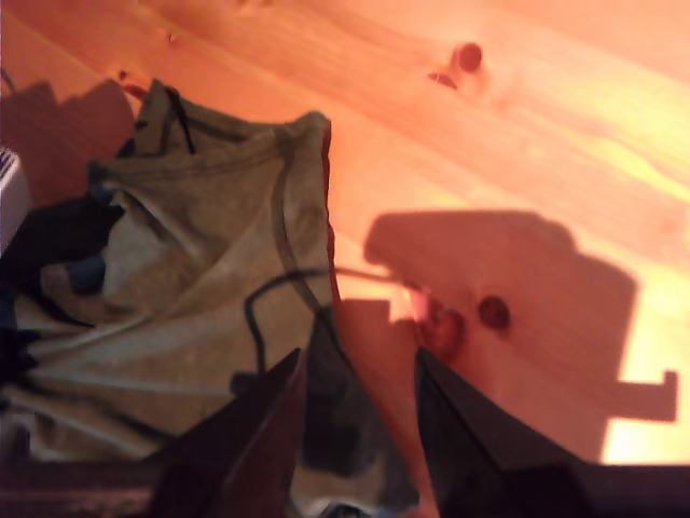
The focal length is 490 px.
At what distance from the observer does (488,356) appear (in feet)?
0.733

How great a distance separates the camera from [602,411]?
0.677 feet

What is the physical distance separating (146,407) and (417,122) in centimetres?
20.9

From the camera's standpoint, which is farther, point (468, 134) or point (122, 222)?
point (122, 222)

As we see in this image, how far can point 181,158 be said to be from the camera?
0.937 ft

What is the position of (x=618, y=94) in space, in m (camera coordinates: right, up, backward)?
(0.123, 0.076, -0.227)

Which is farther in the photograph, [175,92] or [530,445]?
[175,92]

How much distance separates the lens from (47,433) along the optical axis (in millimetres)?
278

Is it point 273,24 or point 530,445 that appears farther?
point 273,24

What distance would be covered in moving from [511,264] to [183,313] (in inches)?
6.71

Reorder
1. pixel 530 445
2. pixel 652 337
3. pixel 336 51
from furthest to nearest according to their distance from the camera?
pixel 336 51 > pixel 652 337 > pixel 530 445

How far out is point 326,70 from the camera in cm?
27.6

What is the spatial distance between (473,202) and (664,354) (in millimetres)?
103

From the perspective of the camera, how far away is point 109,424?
0.268 meters

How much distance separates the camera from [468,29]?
0.836 ft

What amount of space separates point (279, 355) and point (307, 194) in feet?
0.276

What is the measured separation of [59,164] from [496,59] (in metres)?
0.278

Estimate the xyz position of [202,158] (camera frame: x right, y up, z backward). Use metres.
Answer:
(-0.085, 0.058, -0.281)

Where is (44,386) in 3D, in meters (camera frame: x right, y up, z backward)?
(-0.177, -0.074, -0.284)

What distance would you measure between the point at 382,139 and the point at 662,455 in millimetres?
189

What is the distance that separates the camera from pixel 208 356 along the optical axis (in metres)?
0.257

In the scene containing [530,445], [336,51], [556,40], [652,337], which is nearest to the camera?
[530,445]

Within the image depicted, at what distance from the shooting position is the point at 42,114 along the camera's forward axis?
33.8cm
